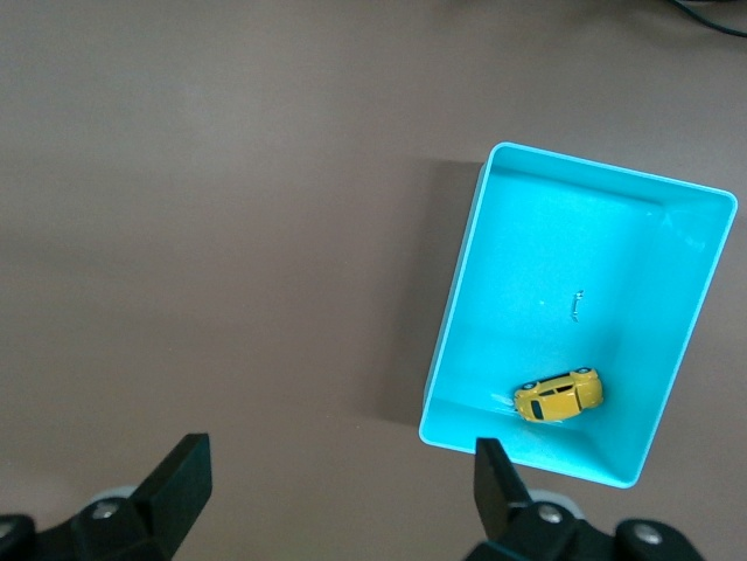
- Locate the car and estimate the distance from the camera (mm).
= [560, 395], 538 mm
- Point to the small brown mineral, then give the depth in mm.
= not in view
